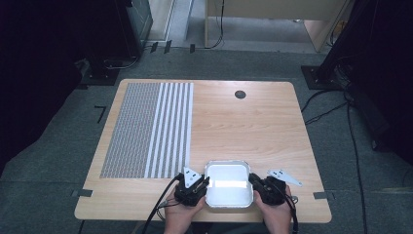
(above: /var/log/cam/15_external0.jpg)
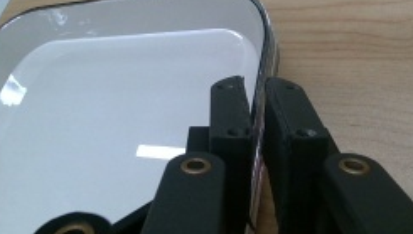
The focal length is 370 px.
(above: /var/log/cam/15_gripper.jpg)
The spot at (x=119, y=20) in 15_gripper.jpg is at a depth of 6.8 inches.
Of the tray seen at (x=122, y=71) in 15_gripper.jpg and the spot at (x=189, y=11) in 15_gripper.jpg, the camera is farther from the tray seen at (x=122, y=71) in 15_gripper.jpg.
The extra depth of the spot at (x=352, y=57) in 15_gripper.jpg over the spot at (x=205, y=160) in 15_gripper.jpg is 2.7 inches.
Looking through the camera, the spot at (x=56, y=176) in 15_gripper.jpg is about 6.2 inches away.
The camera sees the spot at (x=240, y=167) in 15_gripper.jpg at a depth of 2.9 inches.
